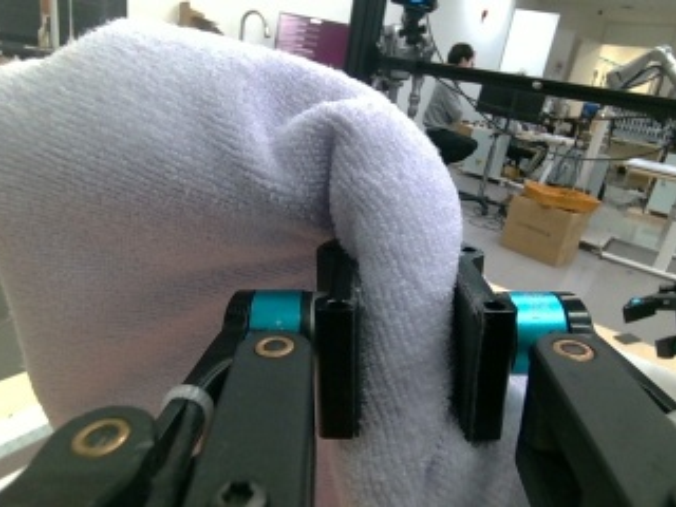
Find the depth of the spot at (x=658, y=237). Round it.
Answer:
Looking through the camera, the spot at (x=658, y=237) is about 3.7 m away.
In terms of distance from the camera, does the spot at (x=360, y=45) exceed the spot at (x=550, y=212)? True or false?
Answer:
False
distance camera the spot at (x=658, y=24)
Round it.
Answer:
From the lens, the spot at (x=658, y=24) is about 4.1 m away.
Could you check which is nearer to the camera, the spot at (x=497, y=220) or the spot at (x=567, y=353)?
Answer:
Depth-wise, of the spot at (x=497, y=220) and the spot at (x=567, y=353), the nearer is the spot at (x=567, y=353).
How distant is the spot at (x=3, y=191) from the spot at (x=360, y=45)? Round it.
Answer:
The real-world distance between the spot at (x=360, y=45) and the spot at (x=3, y=191) is approximately 1.4 m.
